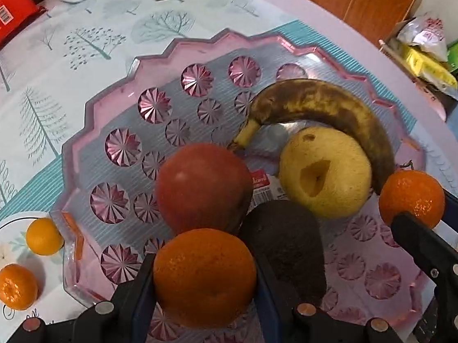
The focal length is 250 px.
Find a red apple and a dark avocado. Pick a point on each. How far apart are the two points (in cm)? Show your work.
Red apple: at (200, 186), depth ≈ 14.4 cm
Dark avocado: at (285, 247), depth ≈ 13.8 cm
Offset in the image plane ≈ 6.0 cm
Depth offset = 14.4 - 13.8 = 0.6 cm
Straight-line distance = sqrt(offset in the image plane^2 + depth offset^2) = sqrt(6.0^2 + 0.6^2) = 6.0 cm
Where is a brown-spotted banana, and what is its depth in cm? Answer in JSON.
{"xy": [321, 102], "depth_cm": 16.7}
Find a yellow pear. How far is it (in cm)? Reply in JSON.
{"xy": [324, 172], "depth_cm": 15.1}
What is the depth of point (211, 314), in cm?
8.9
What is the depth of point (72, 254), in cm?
12.7
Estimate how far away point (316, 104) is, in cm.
16.9
